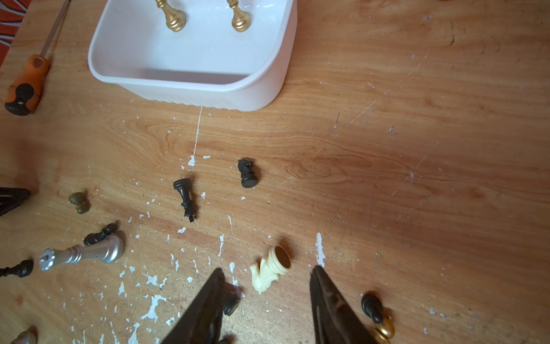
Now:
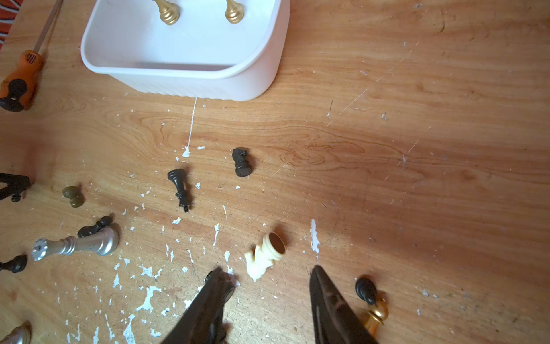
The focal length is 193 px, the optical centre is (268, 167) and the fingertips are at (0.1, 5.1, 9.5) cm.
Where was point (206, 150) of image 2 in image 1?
[211, 160]
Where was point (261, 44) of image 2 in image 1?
[269, 58]
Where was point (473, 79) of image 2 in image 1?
[483, 95]
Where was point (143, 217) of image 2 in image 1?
[148, 225]
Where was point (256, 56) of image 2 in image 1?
[264, 70]
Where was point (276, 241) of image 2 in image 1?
[281, 253]
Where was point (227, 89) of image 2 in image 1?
[233, 101]
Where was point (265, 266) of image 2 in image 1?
[270, 279]
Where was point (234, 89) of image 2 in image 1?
[241, 100]
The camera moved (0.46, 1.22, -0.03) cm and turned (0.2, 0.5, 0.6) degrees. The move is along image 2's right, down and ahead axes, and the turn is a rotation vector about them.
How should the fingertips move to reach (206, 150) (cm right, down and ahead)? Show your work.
Match in image 1: (211, 160)
Lens distortion: small, but non-square pixels can throw off triangulation
Depth ≈ 23.5 cm
Right of the camera = (x − centre x) × depth ÷ focal length = (206 − 268) × 23.5 ÷ 193 = -7.5 cm
Down from the camera = (y − centre y) × depth ÷ focal length = (150 − 167) × 23.5 ÷ 193 = -2.1 cm
Offset = (right, down, depth) − fingertips = (-7.5, -2.1, 23.5) − (0.1, 5.1, 9.5) = (-7.6, -7.2, 14.0) cm
Between the fingers? no
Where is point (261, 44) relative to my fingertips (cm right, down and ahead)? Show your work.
Match in image 1: (269, 58)
Lens distortion: small
Corrected for the turn = (269, 58) rotated by (-0.2, -0.5, -0.6) degrees = (266, 59)
Disparity in y = 59 − 44 = 15 px
Pixels from centre = 59 − 167 = -108 px
Depth = (focal length × move down − pixels from centre × move ahead) ÷ disparity = (193 × 1.22 − (-108) × (-0.03)) ÷ 15 = (235.46 − 3.24) ÷ 15 = 232.22 ÷ 15 = 15.5 cm
Right of the camera ≈ -0.6 cm
Down from the camera ≈ -9.3 cm
Offset = (right, down, depth) − fingertips = (-0.6, -9.3, 15.5) − (0.1, 5.1, 9.5) = (-0.7, -14.4, 6.0) cm
Between the fingers? no
